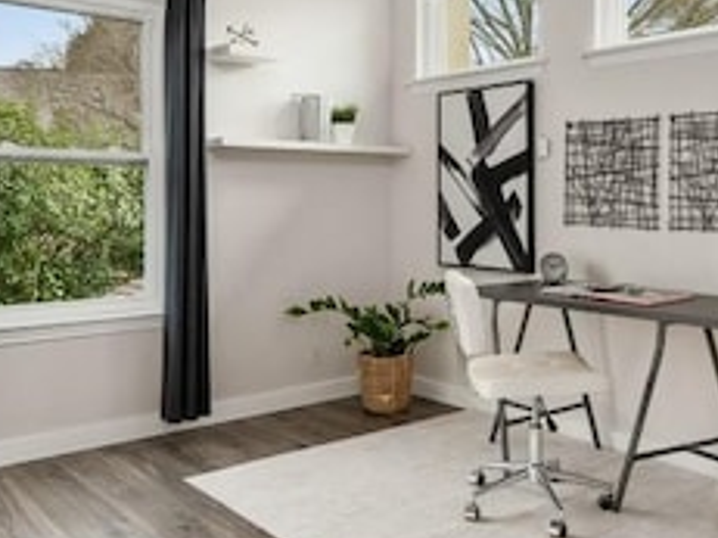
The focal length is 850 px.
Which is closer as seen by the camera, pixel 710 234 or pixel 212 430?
pixel 710 234

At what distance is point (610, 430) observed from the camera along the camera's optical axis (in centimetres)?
400

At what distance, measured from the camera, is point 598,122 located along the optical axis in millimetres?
3915

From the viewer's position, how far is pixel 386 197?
17.1ft

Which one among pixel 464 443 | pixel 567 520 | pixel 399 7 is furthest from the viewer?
pixel 399 7

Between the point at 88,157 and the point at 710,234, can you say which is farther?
the point at 88,157

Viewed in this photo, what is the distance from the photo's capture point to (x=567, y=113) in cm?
406

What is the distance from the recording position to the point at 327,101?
490cm

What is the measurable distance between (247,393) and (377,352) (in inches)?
28.9

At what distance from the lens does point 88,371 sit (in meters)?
4.21

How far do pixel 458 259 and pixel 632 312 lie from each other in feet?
5.67

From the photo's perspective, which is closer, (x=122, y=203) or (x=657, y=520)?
(x=657, y=520)

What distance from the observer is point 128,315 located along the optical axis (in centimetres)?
434

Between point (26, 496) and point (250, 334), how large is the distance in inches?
57.6

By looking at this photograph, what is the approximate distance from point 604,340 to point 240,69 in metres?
2.36

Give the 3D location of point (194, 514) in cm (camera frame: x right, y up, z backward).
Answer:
(-61, -91, -333)

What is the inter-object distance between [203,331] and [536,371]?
1834 millimetres

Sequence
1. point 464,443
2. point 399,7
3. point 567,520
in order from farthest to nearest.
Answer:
point 399,7
point 464,443
point 567,520

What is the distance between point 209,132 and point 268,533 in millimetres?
2177

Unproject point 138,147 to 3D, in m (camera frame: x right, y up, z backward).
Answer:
(-1.11, 0.63, -4.36)

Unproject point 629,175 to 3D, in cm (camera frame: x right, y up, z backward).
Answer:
(124, 43, -381)

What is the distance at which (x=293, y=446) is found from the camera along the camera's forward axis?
13.6 feet

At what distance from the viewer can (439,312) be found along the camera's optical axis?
493cm
